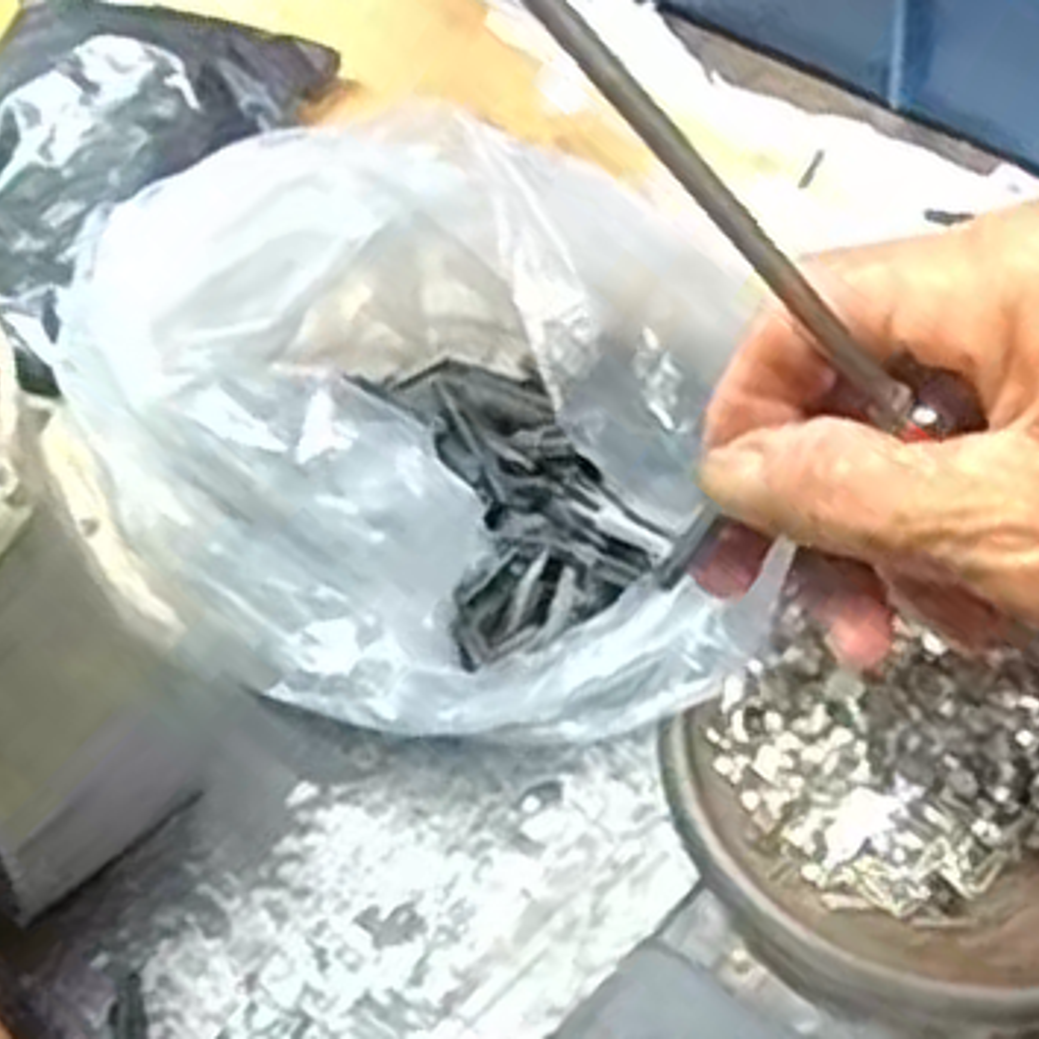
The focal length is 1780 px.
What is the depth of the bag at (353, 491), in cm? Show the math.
Endpoints: (55, 307), (757, 307)
Actual size ≈ 13.5 cm
Size in pixels = 757 - 55 = 702 px
Depth = focal length · actual size / size in pixels = 1780 · 13.5 / 702 = 34.2 cm
